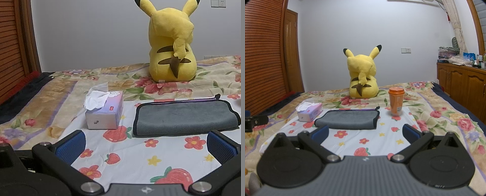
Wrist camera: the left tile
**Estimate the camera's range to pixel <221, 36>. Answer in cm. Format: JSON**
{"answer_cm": 170.1}

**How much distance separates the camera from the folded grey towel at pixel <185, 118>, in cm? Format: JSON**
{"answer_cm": 52.7}

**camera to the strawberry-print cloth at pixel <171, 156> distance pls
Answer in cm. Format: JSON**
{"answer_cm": 40.7}

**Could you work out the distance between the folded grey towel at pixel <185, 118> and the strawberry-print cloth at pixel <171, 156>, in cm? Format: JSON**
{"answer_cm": 15.9}

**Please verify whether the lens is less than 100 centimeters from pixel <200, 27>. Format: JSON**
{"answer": false}

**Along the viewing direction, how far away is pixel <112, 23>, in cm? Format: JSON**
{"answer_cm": 178.2}

